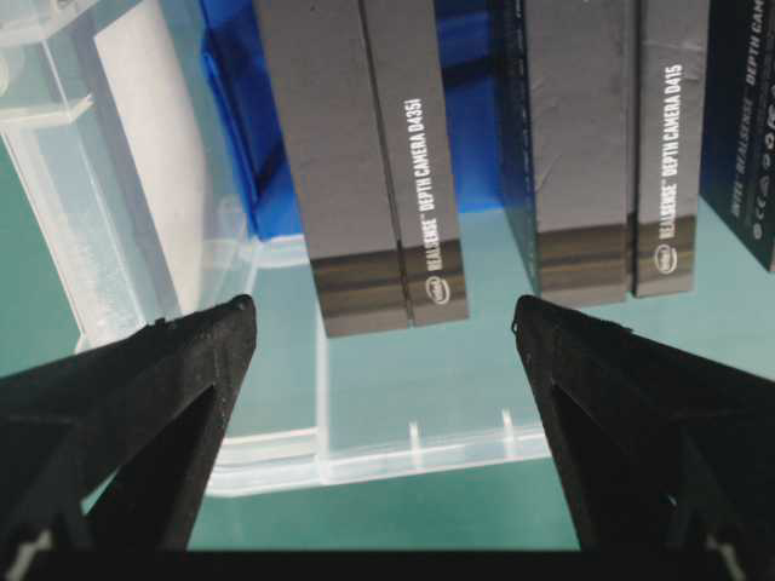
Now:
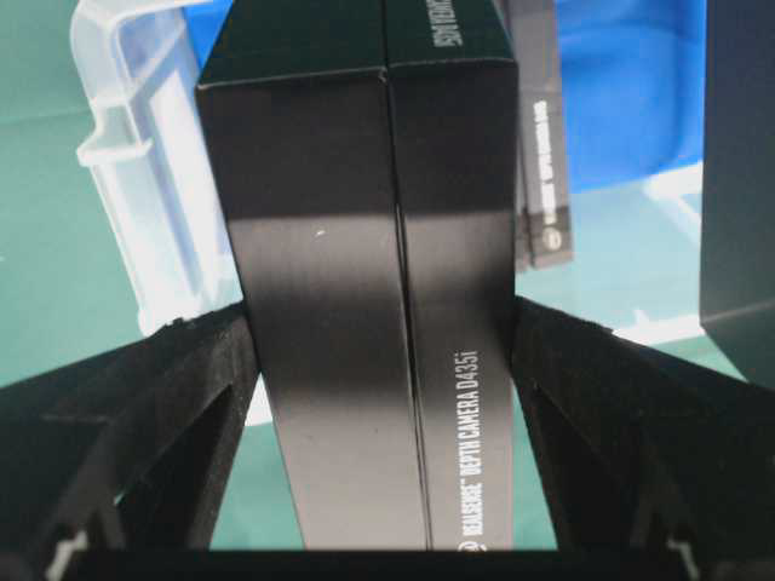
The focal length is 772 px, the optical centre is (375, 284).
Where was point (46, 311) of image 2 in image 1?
[13, 290]
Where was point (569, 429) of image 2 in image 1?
on the gripper
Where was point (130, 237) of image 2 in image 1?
[59, 240]
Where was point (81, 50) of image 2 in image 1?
out of view
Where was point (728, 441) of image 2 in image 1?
on the gripper
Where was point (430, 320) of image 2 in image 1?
out of view
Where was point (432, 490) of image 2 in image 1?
out of view
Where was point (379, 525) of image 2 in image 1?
out of view
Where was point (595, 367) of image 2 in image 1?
on the gripper
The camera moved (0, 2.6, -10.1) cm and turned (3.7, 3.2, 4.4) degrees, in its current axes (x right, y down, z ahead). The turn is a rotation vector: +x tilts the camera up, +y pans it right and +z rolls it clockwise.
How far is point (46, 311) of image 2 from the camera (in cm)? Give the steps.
Match in image 1: (13, 290)
Lens distortion: small
With the camera's turn undone = (13, 290) rotated by (-3.7, -3.2, -4.4) degrees = (-39, 371)
Shift in x = -39 − 46 = -85 px
Pixels from centre = -39 − 375 = -414 px
Depth = (focal length × move right − pixels from centre × move ahead) / shift = (772 × 0 − (-414) × (-10.1)) / (-85) = (0 − 4181.4) / (-85) = -4181.4 / (-85) = 49.2 cm
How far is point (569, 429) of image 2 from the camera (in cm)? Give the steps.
Match in image 1: it moves with the camera, so can't triangulate
Depth by eye ≈ 13.7 cm
